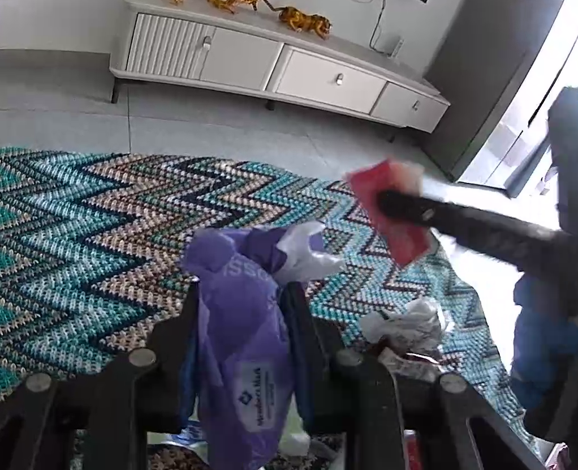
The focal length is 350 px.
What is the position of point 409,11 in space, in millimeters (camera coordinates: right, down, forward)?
(730, -1230, 1588)

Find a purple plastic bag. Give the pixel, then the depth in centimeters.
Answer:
[245,362], 9.7 centimeters

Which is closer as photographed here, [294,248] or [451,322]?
[294,248]

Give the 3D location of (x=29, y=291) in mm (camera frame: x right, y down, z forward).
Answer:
(-167, 42, 179)

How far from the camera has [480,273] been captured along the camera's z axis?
1412 millimetres

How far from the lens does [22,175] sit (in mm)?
225

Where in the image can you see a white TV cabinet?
(280, 62)

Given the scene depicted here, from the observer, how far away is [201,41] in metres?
1.080

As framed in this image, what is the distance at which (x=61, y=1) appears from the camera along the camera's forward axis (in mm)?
924

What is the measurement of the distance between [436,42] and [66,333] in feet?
7.713

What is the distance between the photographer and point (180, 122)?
3.977ft

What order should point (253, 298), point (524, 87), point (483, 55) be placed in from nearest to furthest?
1. point (253, 298)
2. point (524, 87)
3. point (483, 55)

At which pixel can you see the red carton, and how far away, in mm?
(408, 243), 215 mm

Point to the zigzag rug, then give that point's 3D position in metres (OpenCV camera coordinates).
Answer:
(24, 248), at (-0.184, 0.015, 0.193)

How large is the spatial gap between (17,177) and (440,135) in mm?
2195

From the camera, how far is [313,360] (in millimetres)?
88

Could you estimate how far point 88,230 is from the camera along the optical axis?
0.754ft

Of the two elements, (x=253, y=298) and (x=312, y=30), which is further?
(x=312, y=30)

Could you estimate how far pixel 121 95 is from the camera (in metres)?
1.167

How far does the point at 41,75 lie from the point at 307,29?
1172mm
